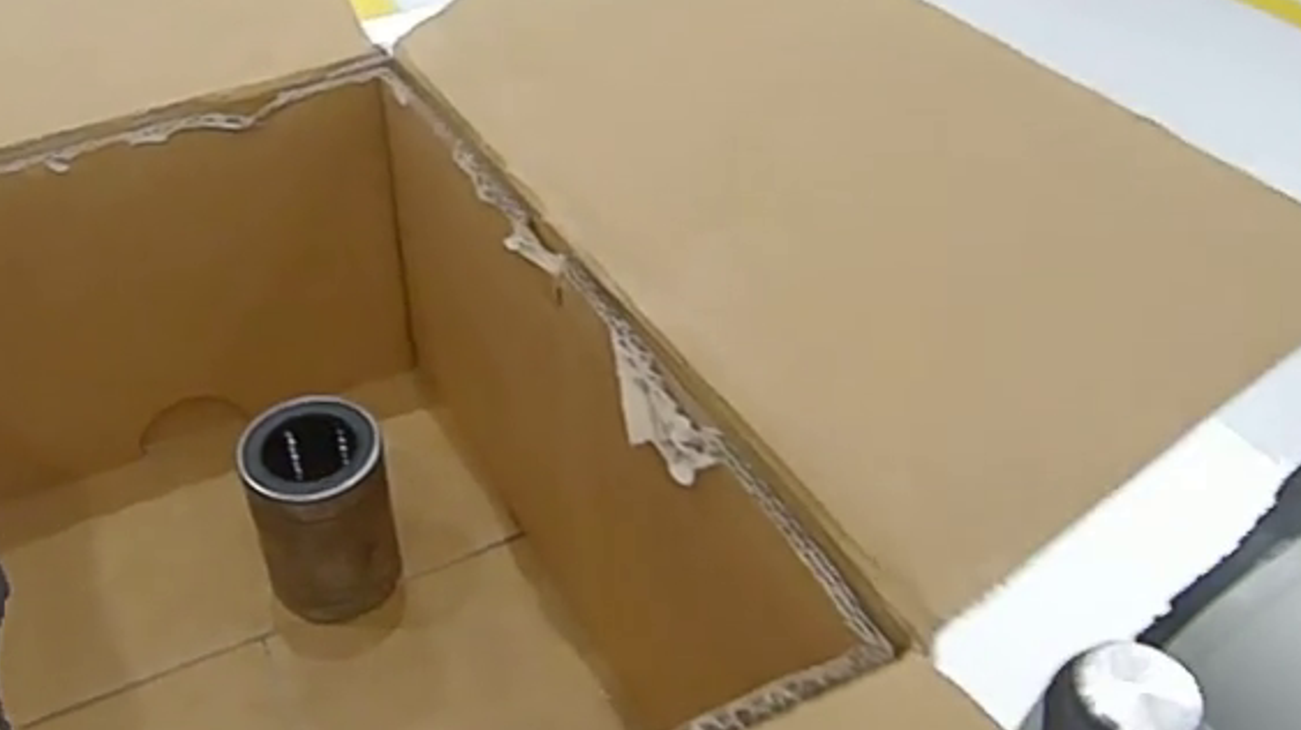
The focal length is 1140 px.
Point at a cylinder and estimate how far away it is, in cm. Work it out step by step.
Location: (313, 474)
Opposite edges: (296, 400), (351, 617)
Apparent size = sqrt((351 - 296)**2 + (617 - 400)**2) = 224 px
Physical size ~ 8.1 cm
Depth = focal length * physical size / apparent size = 1140 * 8.1 / 224 = 41.2 cm
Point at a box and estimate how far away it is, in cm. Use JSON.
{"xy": [745, 306], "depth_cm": 28.4}
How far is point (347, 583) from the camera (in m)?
0.407
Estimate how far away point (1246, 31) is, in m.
1.976
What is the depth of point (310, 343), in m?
0.500
